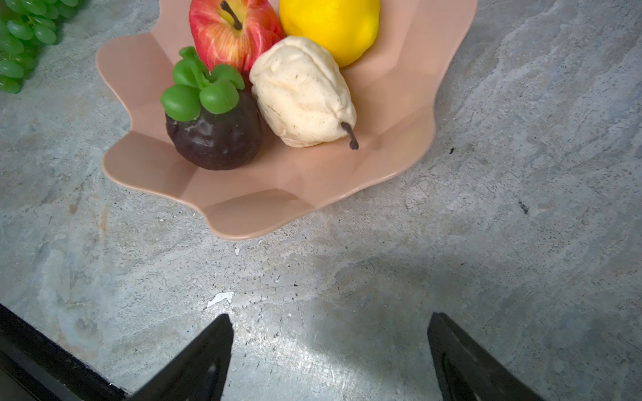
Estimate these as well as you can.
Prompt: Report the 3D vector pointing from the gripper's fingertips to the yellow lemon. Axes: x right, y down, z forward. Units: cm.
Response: 0.7, -15.4, 5.0

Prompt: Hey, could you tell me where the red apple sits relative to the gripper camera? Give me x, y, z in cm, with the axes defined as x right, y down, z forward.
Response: -6.1, -10.3, 14.8

